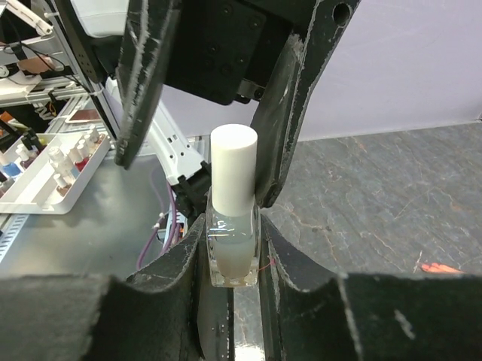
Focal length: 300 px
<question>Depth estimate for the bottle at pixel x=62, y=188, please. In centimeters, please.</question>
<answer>67.5</answer>
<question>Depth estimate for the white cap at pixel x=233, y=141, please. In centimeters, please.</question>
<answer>9.2</answer>
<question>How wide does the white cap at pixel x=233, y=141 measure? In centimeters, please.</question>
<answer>1.4</answer>
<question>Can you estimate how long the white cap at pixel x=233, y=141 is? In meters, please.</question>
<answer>0.033</answer>
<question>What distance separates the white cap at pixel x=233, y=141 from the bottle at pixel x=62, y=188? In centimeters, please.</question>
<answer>71.1</answer>
